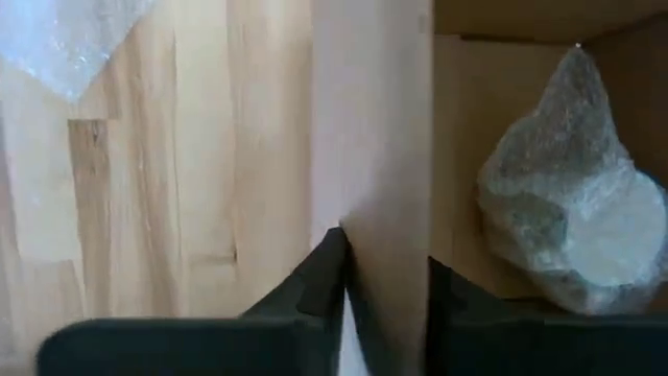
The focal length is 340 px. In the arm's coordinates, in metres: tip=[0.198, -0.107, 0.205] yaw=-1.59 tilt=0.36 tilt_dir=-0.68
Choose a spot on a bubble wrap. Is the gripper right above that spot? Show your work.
Bubble wrap: at (61, 34)
Where the gripper would land: (290, 192)
Error right in the picture ≈ -0.180 m
Error up in the picture ≈ 0.129 m
Picture right, in the arm's axes = (cos(yaw), sin(yaw)) = (cos(-1.59), sin(-1.59)) = (-0.019, -1.000)
Picture up, in the arm's axes = (-sin(yaw), cos(yaw)) = (1.000, -0.019)
Move = error right × picture right + error up × picture up = -0.180 × (-0.019, -1.000) + 0.129 × (1.000, -0.019) = (0.132, 0.178) m
Goal = tip + move = (0.198, -0.107) + (0.132, 0.178) = (0.330, 0.071) m
Distance to move = √(0.132² + 0.178²) = 0.222 m
Lined up (within 0.02 m)? 0.222 ≥ 0.02, so no
